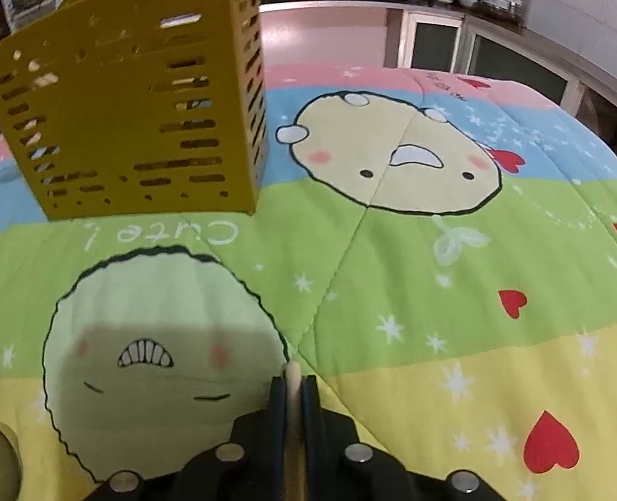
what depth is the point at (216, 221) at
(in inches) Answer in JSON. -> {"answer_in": 6.9}
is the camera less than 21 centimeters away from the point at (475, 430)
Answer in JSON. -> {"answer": true}
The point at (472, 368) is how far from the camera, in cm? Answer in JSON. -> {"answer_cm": 11.7}
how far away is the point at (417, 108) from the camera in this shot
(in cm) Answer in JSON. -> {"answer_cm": 25.2}
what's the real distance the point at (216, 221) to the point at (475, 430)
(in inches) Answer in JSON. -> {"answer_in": 6.0}
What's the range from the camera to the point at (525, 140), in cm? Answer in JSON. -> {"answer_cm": 23.3}
